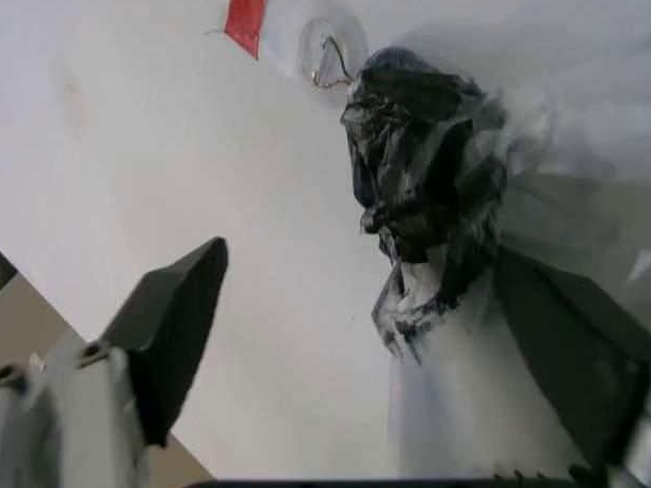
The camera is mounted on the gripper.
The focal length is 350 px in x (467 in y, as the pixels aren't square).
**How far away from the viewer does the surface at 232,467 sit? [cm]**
It's 65.3 cm away.

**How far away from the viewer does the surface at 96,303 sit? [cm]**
It's 59.4 cm away.

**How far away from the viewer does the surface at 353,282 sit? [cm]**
It's 26.6 cm away.

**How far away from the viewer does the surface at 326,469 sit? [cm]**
It's 44.2 cm away.

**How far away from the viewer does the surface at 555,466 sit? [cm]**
It's 18.2 cm away.

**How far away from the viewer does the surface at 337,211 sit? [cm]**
It's 24.2 cm away.

